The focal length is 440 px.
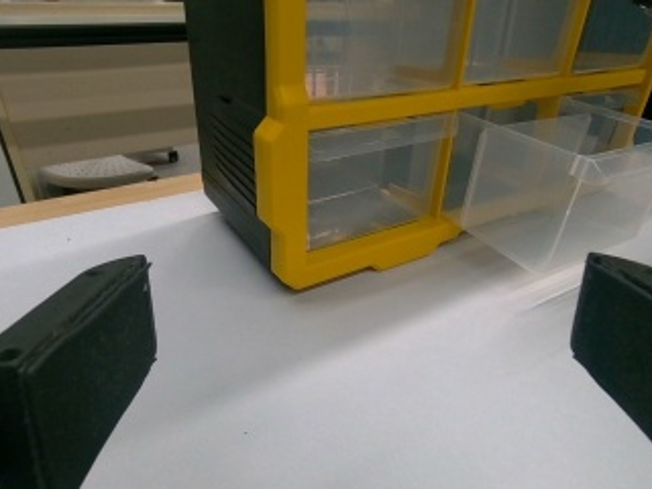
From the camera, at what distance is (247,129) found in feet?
0.86

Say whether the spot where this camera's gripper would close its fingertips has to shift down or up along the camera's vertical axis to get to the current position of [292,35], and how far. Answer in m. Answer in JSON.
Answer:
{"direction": "up", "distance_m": 0.107}

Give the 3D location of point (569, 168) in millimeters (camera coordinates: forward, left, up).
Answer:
(242, -132, 41)

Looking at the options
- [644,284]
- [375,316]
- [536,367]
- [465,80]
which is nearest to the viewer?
[644,284]

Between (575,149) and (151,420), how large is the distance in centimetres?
35.2

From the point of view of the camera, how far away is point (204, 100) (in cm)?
32.1

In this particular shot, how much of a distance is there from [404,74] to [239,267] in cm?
17.0

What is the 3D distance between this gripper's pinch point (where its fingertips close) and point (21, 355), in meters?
0.07

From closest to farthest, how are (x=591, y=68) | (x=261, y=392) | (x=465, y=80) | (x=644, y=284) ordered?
(x=644, y=284) < (x=261, y=392) < (x=465, y=80) < (x=591, y=68)

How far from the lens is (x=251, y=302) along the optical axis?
28.4cm

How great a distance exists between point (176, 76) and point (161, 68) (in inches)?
1.87

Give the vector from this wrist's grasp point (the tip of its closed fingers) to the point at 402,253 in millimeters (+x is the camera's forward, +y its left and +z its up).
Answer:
(208, -48, 1)

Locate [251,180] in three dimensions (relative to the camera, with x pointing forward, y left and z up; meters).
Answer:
(0.277, 0.047, 0.040)

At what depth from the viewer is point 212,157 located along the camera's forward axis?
0.34 meters

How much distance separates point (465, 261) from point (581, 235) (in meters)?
0.08

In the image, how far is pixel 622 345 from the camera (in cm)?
8.2

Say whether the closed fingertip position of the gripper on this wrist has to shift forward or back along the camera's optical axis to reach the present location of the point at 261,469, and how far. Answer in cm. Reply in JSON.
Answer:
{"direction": "forward", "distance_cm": 7.4}

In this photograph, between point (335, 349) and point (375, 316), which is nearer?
point (335, 349)

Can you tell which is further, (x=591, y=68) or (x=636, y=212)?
(x=591, y=68)

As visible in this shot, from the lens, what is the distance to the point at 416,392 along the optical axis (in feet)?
0.74

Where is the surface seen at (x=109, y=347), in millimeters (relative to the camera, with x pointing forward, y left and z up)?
(72, 36, -17)

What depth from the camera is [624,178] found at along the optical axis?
25.4cm

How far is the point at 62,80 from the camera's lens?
1.18 meters

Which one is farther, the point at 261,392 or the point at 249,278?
the point at 249,278

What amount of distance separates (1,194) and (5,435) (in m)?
1.42

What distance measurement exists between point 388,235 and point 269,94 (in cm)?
13.7

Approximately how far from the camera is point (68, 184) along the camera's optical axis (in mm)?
1511
